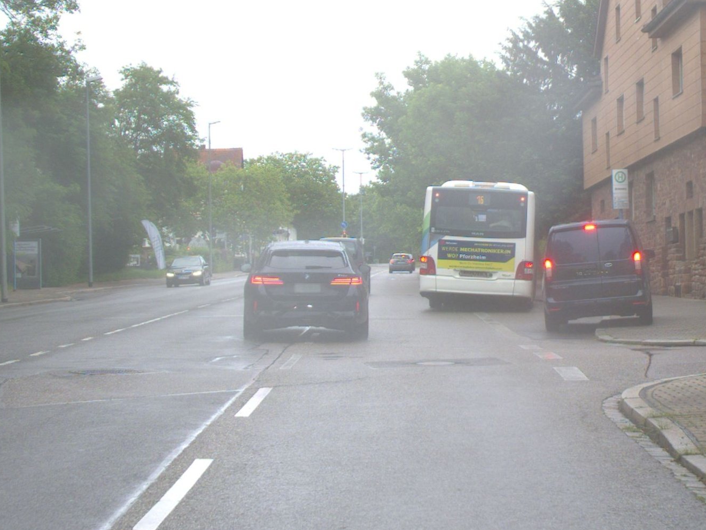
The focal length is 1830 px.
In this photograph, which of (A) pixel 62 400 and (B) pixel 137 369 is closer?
(A) pixel 62 400

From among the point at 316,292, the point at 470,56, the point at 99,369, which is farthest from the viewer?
the point at 470,56

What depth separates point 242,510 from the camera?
33.4ft

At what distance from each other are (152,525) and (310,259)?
17260mm

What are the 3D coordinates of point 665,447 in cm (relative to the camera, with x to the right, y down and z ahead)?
(233, 135, 1360)

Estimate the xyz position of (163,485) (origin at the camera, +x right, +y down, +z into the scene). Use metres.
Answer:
(-1.14, 1.32, 11.09)

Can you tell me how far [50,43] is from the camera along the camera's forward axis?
7928 cm

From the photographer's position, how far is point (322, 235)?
26650mm

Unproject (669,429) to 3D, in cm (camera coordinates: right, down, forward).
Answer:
(230, 118, 1325)

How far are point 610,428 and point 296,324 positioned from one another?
12649 mm

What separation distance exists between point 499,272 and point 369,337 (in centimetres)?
1372

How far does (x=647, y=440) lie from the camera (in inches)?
533

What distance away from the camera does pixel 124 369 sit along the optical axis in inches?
801

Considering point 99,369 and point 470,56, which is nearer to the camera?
point 99,369

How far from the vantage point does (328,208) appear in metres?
26.7

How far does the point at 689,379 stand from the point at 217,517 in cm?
870

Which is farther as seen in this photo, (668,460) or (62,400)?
(62,400)

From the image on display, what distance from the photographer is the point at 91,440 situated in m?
13.6

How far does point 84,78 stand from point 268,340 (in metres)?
53.6

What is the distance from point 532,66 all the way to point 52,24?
896 inches

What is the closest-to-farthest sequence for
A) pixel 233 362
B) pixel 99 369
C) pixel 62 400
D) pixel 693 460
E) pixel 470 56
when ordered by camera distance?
1. pixel 693 460
2. pixel 62 400
3. pixel 99 369
4. pixel 233 362
5. pixel 470 56

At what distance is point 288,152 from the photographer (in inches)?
1050

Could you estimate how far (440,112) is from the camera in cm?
7058
